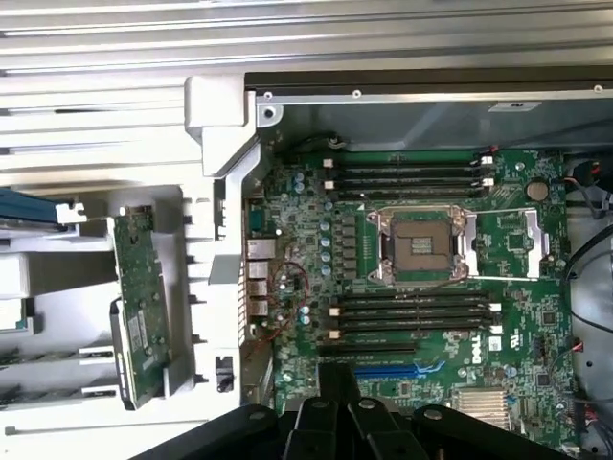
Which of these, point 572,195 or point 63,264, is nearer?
point 63,264

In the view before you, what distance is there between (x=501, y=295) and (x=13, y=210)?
41.4 cm

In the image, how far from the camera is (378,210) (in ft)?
1.184

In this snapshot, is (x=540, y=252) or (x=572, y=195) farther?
(x=572, y=195)

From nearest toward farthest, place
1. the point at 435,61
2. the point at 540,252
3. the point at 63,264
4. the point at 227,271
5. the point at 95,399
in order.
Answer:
the point at 227,271 → the point at 63,264 → the point at 540,252 → the point at 95,399 → the point at 435,61

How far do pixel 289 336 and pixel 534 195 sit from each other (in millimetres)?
270

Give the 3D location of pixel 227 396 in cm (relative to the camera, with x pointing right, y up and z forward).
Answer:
(-4.3, -8.9, 20.6)

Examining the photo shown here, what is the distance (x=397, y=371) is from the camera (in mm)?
347

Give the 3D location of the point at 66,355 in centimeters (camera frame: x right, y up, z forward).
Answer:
(-23.0, -11.6, 35.8)

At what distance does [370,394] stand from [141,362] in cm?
20.7

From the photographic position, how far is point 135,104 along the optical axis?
386 millimetres

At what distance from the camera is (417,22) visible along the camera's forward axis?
38.4cm

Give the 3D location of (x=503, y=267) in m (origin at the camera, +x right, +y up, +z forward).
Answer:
(0.190, -0.032, 0.360)

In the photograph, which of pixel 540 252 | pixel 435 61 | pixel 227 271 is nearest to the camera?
pixel 227 271

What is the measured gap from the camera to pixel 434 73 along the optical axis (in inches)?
8.34

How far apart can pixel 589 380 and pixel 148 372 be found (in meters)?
0.416

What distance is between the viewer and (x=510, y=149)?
14.34 inches

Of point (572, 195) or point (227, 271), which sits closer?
point (227, 271)

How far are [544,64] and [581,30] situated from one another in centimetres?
5.2

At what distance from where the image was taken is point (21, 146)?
385 millimetres

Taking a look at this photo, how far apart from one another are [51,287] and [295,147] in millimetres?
214

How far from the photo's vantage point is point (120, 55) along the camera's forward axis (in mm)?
388

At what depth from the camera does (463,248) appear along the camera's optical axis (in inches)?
13.91
